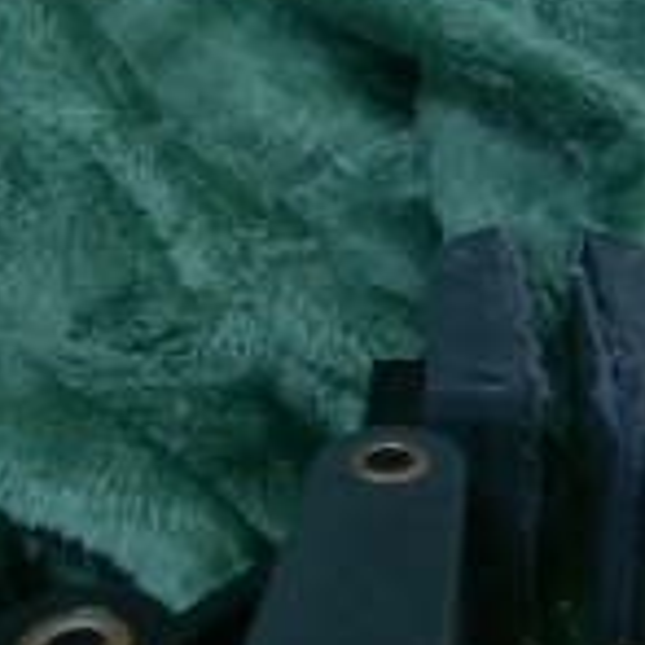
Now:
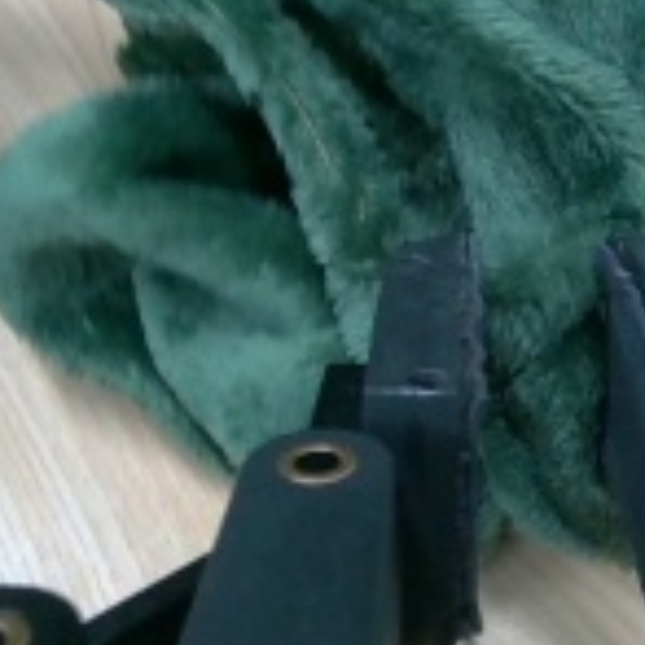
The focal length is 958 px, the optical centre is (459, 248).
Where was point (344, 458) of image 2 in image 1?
on the gripper
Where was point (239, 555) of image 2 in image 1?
on the gripper
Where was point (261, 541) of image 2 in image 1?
on the gripper
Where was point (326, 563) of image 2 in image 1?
on the gripper
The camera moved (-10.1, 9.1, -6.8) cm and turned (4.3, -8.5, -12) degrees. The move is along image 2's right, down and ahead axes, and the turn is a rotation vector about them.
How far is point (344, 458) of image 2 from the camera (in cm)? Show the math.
Match in image 1: it moves with the camera, so can't triangulate
Depth ~ 7.0 cm
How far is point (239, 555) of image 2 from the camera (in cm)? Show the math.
Match in image 1: it moves with the camera, so can't triangulate
Depth ~ 6.0 cm
